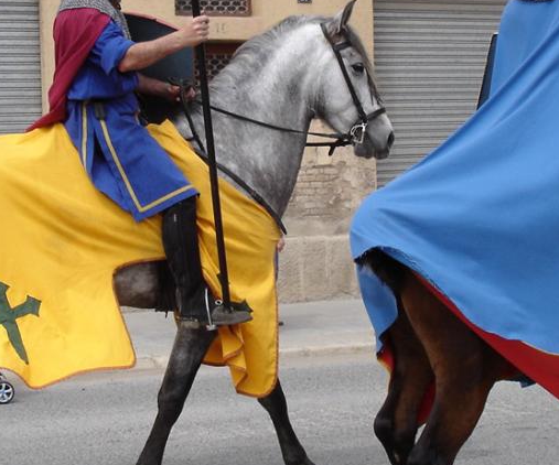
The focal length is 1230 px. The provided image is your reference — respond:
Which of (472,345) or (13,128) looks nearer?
(472,345)

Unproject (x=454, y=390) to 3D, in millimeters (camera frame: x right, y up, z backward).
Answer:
(563, -508, -3955)

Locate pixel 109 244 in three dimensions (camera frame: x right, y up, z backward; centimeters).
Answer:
(-76, -5, -555)

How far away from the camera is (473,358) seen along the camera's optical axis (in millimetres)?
3968

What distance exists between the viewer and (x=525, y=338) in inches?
148

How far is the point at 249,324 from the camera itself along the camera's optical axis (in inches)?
224

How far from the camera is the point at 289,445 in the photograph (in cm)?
594

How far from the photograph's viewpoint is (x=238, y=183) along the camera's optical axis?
19.3ft

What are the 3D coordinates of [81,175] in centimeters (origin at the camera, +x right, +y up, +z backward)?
(-89, 25, -553)

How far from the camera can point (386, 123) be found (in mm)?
6114

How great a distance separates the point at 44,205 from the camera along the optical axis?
5.43m

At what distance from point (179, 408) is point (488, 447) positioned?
1949 millimetres

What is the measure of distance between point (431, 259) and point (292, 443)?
2.30 metres

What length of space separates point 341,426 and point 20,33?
24.5 feet

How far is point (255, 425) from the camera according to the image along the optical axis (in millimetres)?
7508

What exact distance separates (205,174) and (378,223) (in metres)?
1.90

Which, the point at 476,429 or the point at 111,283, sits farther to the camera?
the point at 476,429

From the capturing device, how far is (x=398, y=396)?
4468 millimetres

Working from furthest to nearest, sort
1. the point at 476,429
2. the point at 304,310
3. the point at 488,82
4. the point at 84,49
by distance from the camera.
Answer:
1. the point at 304,310
2. the point at 476,429
3. the point at 84,49
4. the point at 488,82

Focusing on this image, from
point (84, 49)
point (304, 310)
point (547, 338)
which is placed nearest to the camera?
point (547, 338)

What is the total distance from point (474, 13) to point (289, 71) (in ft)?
32.5

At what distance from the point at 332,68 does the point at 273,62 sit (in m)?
0.29

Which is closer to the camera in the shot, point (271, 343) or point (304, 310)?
point (271, 343)
